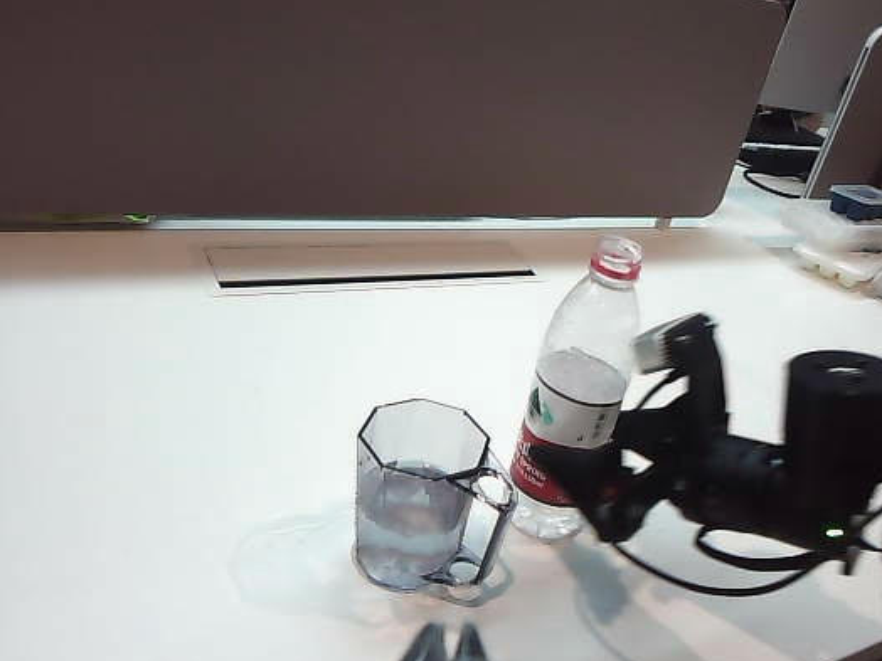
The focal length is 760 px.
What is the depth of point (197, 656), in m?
0.433
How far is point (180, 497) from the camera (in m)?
0.532
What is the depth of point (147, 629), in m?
0.441
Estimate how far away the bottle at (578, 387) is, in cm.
50.1
